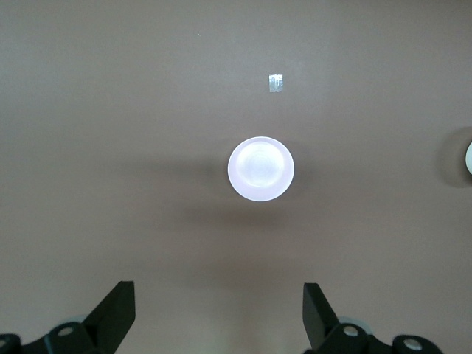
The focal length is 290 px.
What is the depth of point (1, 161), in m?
0.570
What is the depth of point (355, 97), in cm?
52.2
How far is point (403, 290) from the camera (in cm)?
61.5
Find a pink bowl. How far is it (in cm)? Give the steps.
Position in the image: (259, 167)
Opposite edges: (227, 169), (294, 169)
Size in pixels = 294 − 227 = 67 px
Actual size ≈ 12.8 cm
Distance from the camera = focal length × actual size ÷ size in pixels = 290 × 12.8 ÷ 67 = 55.4 cm
